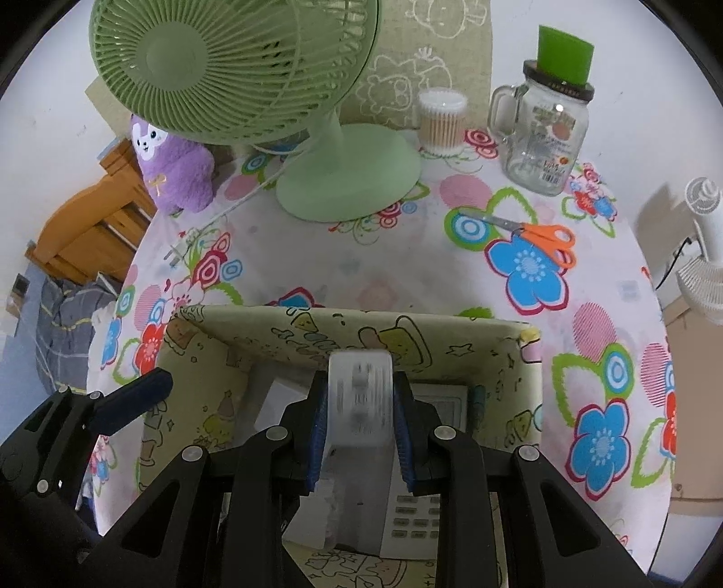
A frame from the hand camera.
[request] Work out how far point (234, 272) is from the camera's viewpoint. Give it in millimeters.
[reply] 274mm.
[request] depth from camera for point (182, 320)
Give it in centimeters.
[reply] 14.2cm.
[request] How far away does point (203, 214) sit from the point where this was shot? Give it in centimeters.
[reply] 33.3cm.
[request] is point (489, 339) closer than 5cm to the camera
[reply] No.
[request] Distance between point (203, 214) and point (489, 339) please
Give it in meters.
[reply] 0.384m.
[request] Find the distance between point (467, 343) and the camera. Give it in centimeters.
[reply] 11.7cm.
